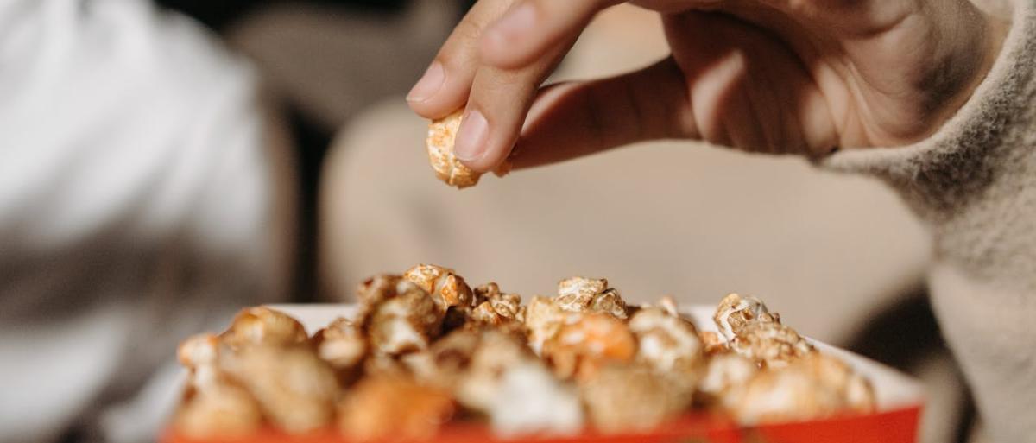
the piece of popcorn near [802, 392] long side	28 mm
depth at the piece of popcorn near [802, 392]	269 mm
